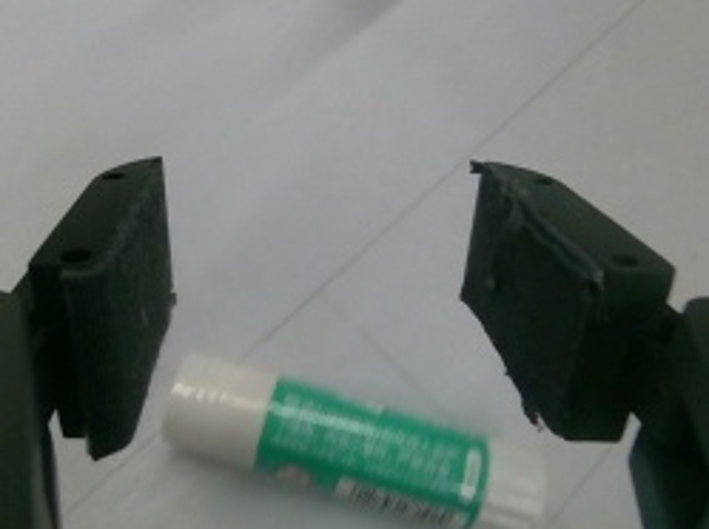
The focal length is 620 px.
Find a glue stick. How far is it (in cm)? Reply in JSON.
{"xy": [254, 419], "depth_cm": 15.8}
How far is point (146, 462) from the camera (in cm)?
17.5
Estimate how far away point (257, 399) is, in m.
0.16
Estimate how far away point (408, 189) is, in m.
0.21
